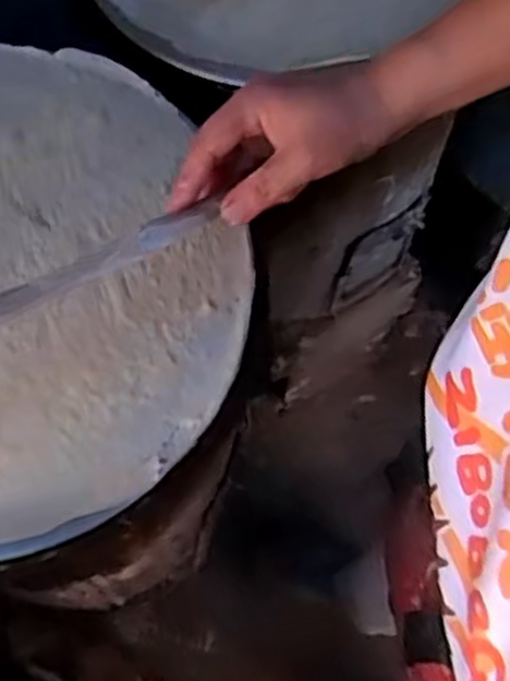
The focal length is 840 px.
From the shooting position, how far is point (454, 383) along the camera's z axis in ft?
1.202

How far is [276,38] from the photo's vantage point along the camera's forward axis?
2.153 feet

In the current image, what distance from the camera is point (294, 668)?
1317 mm

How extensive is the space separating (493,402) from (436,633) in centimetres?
25.6

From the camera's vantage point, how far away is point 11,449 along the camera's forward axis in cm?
50.9

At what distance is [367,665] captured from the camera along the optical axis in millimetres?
1325

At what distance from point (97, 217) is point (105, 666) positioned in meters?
0.507

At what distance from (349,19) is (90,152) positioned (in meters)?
0.242

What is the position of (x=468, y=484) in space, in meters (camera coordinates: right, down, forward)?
(0.086, 0.057, 0.359)

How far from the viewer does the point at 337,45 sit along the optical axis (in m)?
0.659

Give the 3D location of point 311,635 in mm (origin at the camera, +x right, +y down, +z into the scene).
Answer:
(80, 443, 1325)

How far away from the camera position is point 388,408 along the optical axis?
144.5 cm

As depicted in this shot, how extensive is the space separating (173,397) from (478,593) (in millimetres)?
246

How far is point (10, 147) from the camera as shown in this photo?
58.0 centimetres

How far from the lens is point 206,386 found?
53.8 cm

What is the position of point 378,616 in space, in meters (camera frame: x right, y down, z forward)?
(0.166, 0.377, 1.220)
